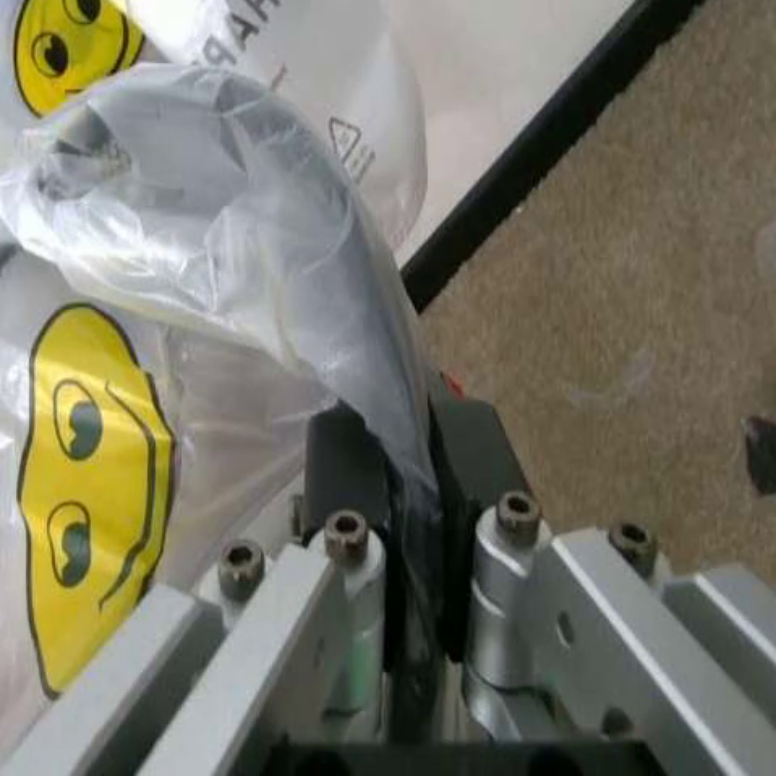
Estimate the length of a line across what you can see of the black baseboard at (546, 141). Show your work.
Actual size ≈ 4.3 cm
Edges: (528, 125), (562, 155)
Apparent size = √((562 − 528)² + (155 − 125)²) = 45 px
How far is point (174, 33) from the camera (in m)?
0.25
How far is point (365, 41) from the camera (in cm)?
27.1
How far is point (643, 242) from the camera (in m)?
0.42
